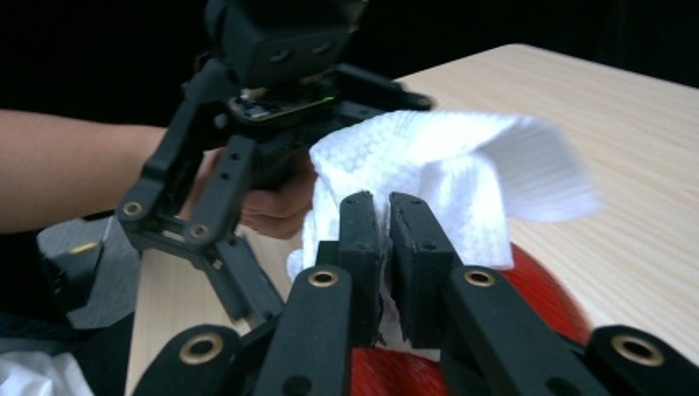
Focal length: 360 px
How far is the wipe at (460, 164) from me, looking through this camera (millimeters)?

~123 mm

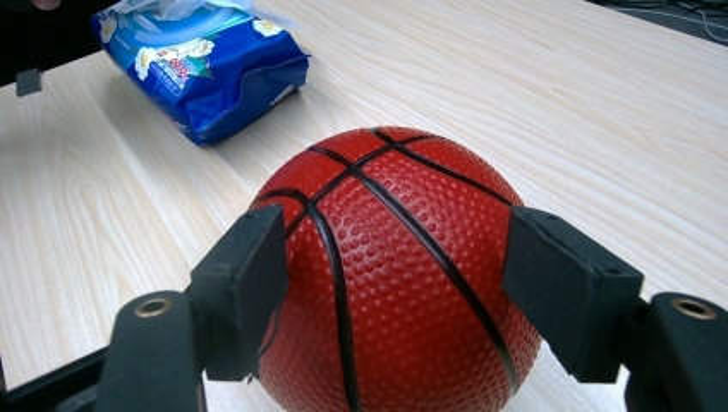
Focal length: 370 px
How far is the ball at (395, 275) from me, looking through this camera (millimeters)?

~91 mm

